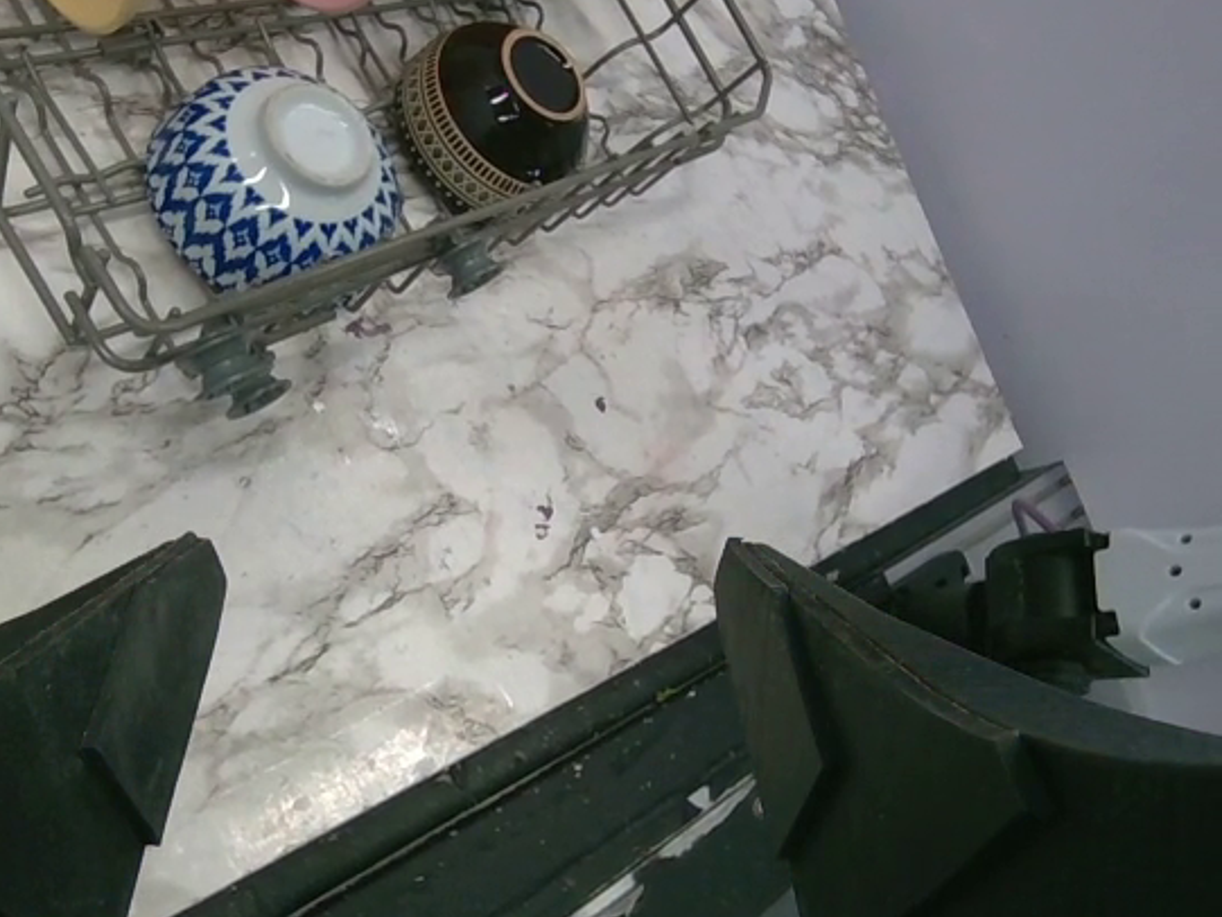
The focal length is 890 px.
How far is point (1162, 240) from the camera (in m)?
0.688
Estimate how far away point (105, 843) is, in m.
0.110
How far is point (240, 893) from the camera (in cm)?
34.5
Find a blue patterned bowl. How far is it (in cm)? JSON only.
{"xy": [269, 175], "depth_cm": 36.3}
